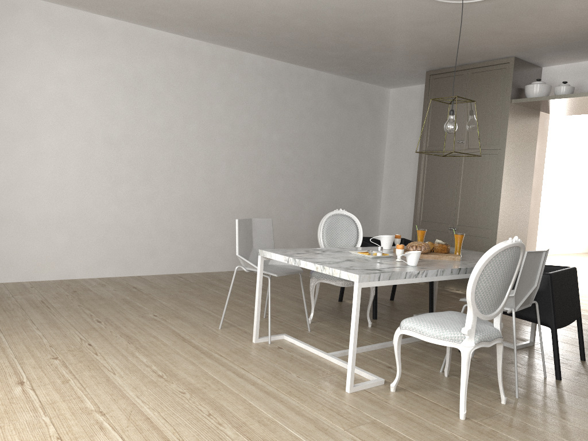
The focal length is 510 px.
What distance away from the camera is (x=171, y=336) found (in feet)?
10.4

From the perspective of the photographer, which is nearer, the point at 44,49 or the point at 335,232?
the point at 335,232

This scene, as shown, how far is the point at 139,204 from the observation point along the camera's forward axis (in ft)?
16.1

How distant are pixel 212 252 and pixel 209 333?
2.24 metres

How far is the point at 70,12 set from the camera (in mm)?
4386

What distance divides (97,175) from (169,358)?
248cm

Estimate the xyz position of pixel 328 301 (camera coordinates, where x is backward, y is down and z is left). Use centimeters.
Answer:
(-444, 71, -30)

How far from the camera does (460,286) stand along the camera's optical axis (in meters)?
5.37

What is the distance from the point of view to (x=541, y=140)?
5.46 m

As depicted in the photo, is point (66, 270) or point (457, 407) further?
point (66, 270)

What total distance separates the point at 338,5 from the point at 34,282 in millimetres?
3398

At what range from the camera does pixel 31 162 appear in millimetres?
4320

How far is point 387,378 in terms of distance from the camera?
271 cm

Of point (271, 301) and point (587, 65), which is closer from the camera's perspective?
point (271, 301)

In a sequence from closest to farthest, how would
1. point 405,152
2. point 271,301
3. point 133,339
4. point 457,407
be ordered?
point 457,407 < point 133,339 < point 271,301 < point 405,152

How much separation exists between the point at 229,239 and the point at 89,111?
1.91 m

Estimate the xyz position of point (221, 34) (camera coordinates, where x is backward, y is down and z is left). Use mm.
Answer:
(-4870, -1776, 695)

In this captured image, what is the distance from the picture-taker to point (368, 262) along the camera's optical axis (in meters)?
2.88

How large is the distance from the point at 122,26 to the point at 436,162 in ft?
11.4

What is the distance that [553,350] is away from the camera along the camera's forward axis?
9.47ft

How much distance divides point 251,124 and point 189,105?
0.76m

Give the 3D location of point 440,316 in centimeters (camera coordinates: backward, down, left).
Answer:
(-254, 48, -73)

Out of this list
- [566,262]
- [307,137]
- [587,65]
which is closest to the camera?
[587,65]
